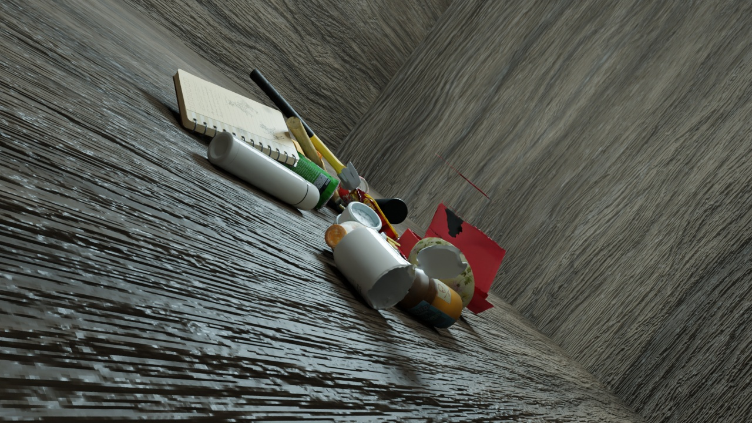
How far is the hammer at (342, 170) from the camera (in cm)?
113.4
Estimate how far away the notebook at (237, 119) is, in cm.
97.8
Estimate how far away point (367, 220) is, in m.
1.31
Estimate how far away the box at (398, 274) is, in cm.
72.7
